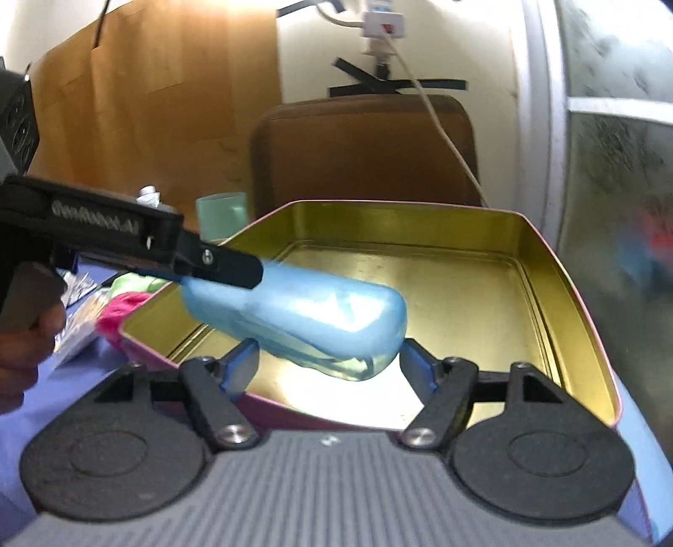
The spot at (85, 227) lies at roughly 0.088 metres from the camera.
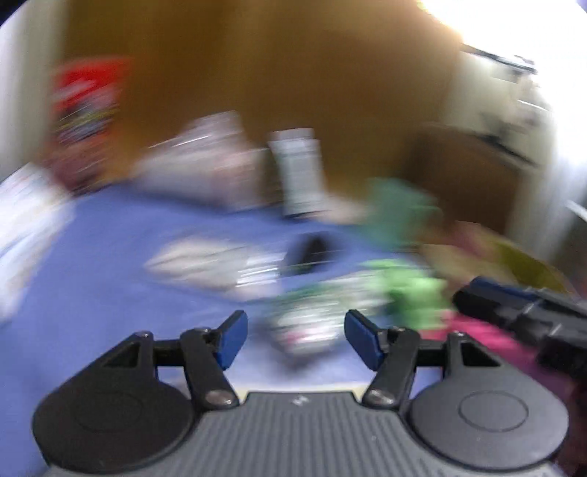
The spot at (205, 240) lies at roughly 0.294 metres from the camera.
